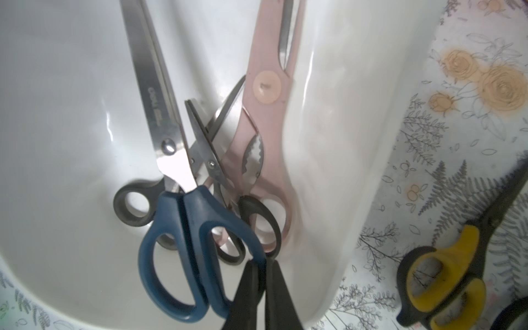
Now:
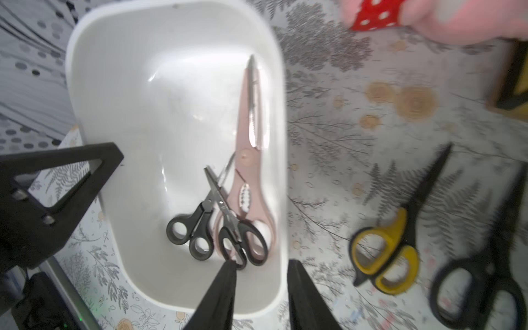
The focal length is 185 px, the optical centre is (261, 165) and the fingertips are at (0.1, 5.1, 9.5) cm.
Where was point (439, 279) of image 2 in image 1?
[502, 322]
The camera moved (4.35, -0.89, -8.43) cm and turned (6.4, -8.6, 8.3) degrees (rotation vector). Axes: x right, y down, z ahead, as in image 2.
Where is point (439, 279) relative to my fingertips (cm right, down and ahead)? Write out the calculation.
In image 1: (502, 322)
Lens distortion: small
Without the rotation = (502, 322) rotated by (-6.4, 8.6, -8.3) degrees = (672, 361)
Shift in x = 672 - 439 = 233 px
Pixels from centre = 672 - 261 = 411 px
Depth = (focal length · move right - pixels from centre · move ahead) / shift = (185 · 4.35 - 411 · (-8.43)) / 233 = (804.75 - (-3464.73)) / 233 = 4269.48 / 233 = 18.3 cm
Right of the camera ≈ 17.7 cm
Down from the camera ≈ 10.6 cm
Offset = (right, down, depth) - fingertips = (17.7, 10.6, 18.3) - (0.1, 5.1, 9.5) = (17.6, 5.5, 8.8) cm
Would the fingertips close on that exact spot? no
